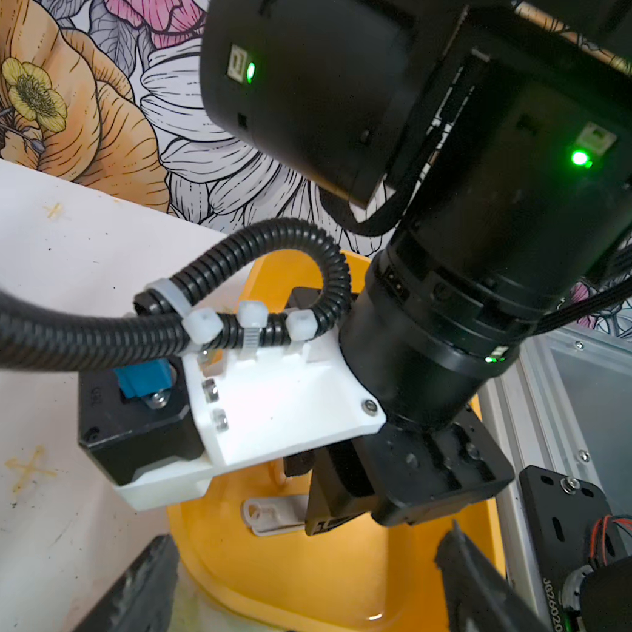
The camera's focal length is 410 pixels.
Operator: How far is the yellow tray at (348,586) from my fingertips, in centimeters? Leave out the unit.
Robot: 16.2
